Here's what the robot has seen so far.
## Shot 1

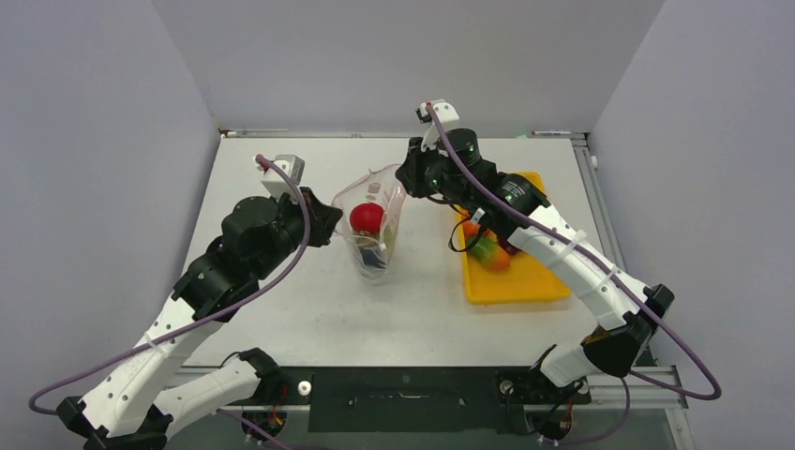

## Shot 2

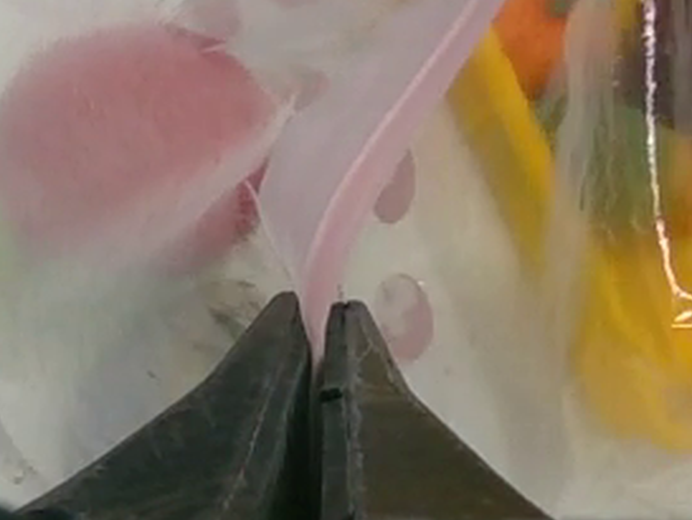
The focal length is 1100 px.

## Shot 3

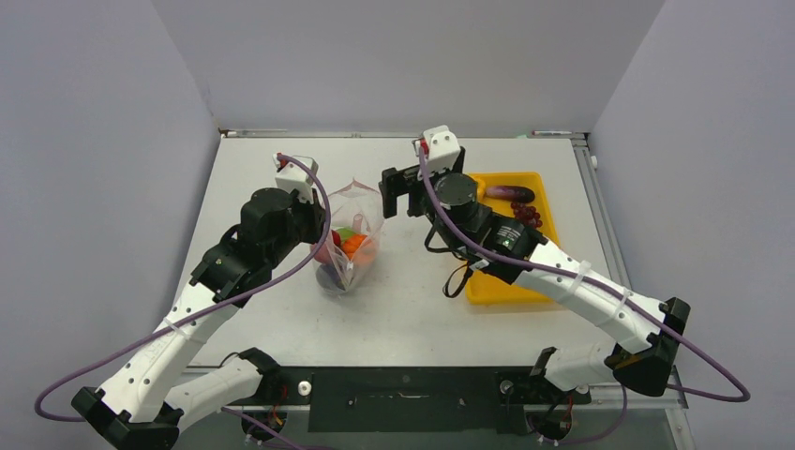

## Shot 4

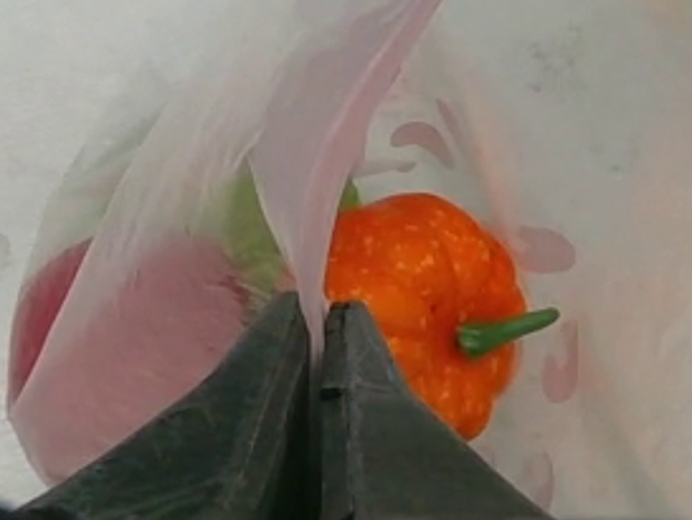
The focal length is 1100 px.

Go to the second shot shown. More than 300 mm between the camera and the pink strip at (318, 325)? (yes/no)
no
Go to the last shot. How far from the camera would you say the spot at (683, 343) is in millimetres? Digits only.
446
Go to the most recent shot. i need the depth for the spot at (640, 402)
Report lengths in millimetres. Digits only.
439
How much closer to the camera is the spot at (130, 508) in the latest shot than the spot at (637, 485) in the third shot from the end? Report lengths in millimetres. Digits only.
474
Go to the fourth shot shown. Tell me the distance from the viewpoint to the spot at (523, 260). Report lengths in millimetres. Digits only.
446
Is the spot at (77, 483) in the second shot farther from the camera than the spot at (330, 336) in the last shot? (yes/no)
no
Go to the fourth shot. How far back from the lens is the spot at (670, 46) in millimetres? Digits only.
475
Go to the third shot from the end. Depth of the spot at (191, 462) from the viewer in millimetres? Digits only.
89
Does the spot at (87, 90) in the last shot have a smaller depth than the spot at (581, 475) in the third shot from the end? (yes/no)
yes
